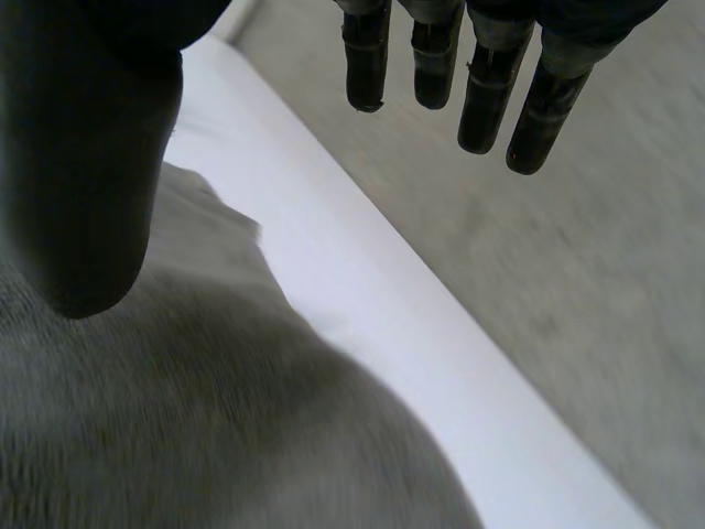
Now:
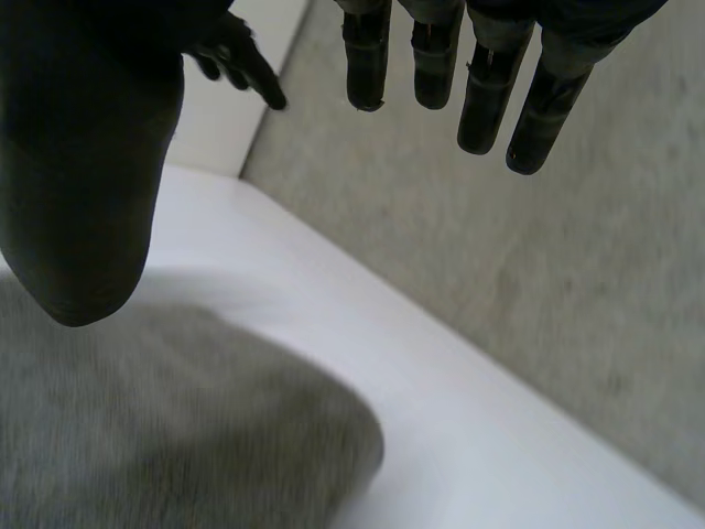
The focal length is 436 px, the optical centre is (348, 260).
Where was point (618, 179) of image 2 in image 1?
[614, 128]
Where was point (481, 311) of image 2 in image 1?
[445, 233]
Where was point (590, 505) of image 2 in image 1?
[496, 418]
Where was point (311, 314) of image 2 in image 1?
[274, 191]
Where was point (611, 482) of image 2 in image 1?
[520, 406]
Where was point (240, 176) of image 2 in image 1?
[231, 43]
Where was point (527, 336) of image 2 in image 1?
[481, 266]
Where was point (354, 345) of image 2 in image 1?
[311, 230]
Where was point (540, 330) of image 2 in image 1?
[495, 262]
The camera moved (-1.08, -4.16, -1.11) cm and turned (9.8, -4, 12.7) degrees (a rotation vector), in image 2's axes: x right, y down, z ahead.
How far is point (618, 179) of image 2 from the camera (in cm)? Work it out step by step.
Same point in image 1: (614, 128)
Lens distortion: small
With the camera's turn undone = (614, 128) rotated by (-9.8, 4, -12.7) degrees = (615, 144)
Disparity in y = 144 - 179 = -35 px
Pixels from centre = 144 - 260 = -116 px
Depth = (focal length · move down - pixels from centre · move ahead) / disparity = (436 · (-4.16) - (-116) · (-1.11)) / (-35) = (-1813.76 - 128.76) / (-35) = -1942.52 / (-35) = 55.5 cm
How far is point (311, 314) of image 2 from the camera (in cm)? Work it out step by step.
Same point in image 1: (274, 191)
Lens distortion: small
With the camera's turn undone = (274, 191) rotated by (-9.8, 4, -12.7) degrees = (300, 280)
Disparity in y = 280 - 314 = -34 px
Pixels from centre = 280 - 260 = 20 px
Depth = (focal length · move down - pixels from centre · move ahead) / disparity = (436 · (-4.16) - 20 · (-1.11)) / (-34) = (-1813.76 - (-22.2)) / (-34) = -1791.56 / (-34) = 52.7 cm
